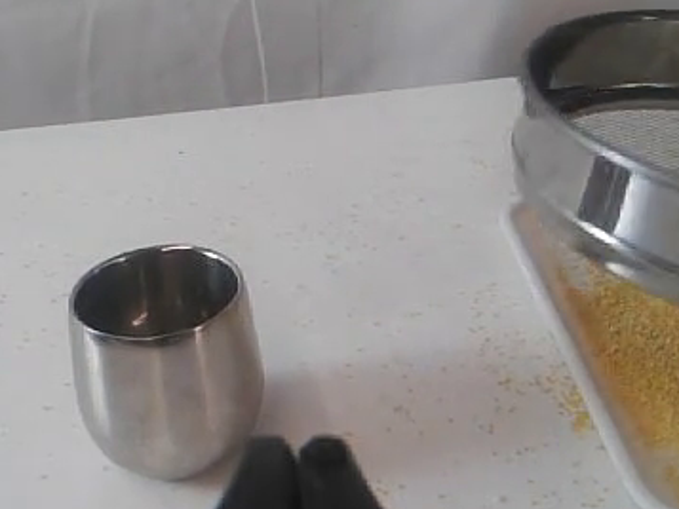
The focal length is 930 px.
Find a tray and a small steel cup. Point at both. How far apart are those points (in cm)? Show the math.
Tray: at (666, 498), depth ≈ 35.2 cm
Small steel cup: at (162, 356), depth ≈ 33.2 cm
Difference across the image ≈ 19.4 cm
Depth difference = 35.2 − 33.2 = 2.0 cm
Distance = √(difference across the image² + depth difference²) = √(19.4² + 2.0²) = 19.5 cm
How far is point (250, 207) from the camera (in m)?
0.581
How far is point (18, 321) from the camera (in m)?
0.483
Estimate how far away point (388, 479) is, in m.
0.368
